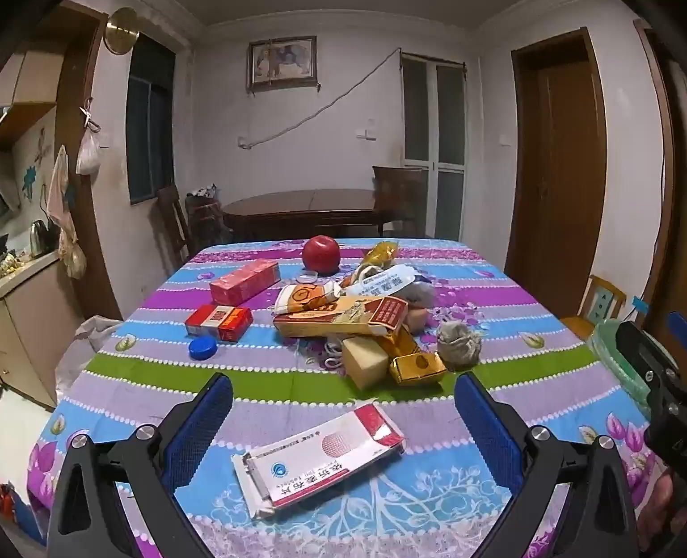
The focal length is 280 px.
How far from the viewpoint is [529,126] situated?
1.53m

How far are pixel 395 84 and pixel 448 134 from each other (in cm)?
67.1

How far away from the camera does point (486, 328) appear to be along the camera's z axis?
366 mm

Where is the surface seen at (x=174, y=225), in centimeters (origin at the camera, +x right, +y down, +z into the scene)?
(-117.7, -39.0, 164.1)

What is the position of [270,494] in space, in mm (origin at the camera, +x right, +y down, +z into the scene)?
(-54, 156, 149)

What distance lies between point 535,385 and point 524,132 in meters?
2.17

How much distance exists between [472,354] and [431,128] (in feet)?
8.11

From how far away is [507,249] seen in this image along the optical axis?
2.00 metres

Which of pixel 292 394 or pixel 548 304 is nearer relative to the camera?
pixel 292 394

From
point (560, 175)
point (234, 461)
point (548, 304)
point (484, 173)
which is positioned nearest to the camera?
point (234, 461)

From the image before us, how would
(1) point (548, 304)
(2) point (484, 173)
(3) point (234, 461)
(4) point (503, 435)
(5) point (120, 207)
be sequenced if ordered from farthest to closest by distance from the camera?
1. (2) point (484, 173)
2. (1) point (548, 304)
3. (5) point (120, 207)
4. (3) point (234, 461)
5. (4) point (503, 435)

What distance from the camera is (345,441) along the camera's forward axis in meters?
0.20

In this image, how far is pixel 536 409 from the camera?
8.54 inches

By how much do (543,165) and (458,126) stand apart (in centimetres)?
90.5

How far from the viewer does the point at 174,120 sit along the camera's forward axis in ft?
5.89

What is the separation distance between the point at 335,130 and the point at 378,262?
6.521 feet

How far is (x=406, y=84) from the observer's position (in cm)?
196.8

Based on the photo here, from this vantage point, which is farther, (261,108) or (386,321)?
(261,108)

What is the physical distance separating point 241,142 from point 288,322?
2291 millimetres

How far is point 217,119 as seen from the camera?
195.2 cm

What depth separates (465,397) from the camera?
0.307 ft

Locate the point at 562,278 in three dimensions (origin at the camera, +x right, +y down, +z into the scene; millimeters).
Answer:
(1603, -36, 1535)

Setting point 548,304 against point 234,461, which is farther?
point 548,304
